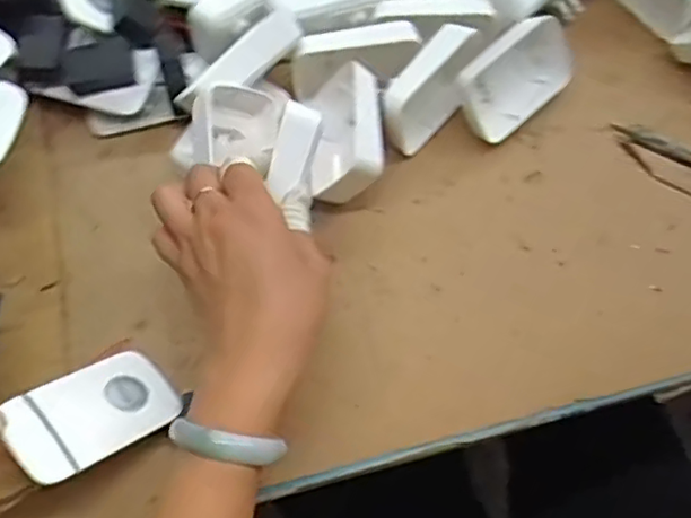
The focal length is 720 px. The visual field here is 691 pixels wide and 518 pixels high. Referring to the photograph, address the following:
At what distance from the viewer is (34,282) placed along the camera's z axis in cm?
48.9

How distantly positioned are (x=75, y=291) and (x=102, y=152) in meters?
0.113

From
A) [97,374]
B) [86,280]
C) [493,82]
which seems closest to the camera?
[97,374]

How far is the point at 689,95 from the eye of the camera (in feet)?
1.872

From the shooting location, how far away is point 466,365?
472 millimetres

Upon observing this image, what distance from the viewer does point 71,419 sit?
1.352ft

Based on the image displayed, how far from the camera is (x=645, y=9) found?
0.591m

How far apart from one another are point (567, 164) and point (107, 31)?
34.6 cm

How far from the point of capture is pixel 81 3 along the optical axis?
0.515m

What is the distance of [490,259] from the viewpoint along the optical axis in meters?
0.500

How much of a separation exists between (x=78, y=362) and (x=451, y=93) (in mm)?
318

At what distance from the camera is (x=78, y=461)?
1.306 ft

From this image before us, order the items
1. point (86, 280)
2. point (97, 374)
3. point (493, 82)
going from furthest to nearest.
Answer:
point (493, 82) → point (86, 280) → point (97, 374)

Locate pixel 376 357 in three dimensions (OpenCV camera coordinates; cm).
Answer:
(2.1, 6.5, 47.1)

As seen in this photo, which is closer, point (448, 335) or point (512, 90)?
point (448, 335)

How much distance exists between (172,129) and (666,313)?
1.232ft

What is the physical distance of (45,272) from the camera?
0.492 metres

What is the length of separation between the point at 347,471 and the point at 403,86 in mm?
262

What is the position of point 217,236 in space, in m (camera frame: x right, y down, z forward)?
(-0.068, -0.012, 0.381)

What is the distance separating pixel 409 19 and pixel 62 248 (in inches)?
11.57

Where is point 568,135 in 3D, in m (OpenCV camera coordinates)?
(0.170, -0.094, 0.545)
